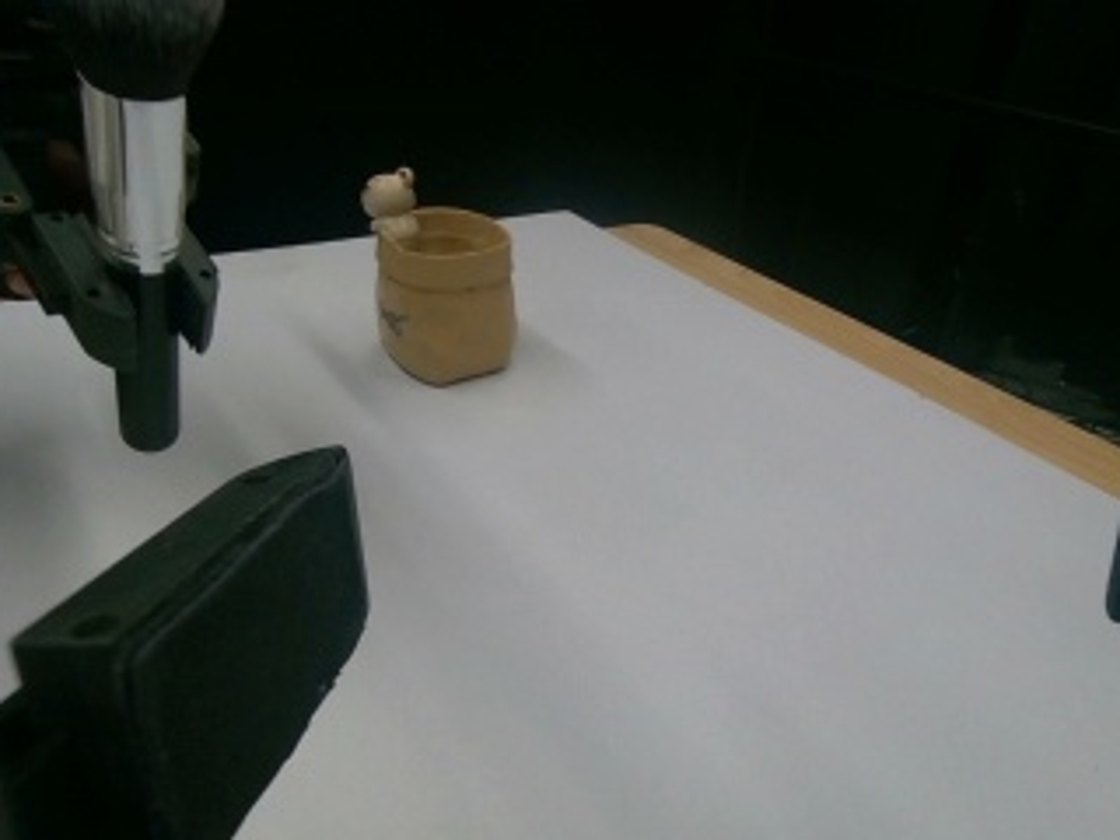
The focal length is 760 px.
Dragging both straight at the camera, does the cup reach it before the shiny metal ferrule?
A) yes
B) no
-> B
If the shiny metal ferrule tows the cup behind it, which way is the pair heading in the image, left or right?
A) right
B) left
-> B
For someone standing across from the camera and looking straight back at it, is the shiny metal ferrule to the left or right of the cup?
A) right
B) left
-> A
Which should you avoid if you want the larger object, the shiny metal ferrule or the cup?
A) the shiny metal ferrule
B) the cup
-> A
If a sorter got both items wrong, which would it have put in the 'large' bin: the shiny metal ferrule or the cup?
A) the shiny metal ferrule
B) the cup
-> A
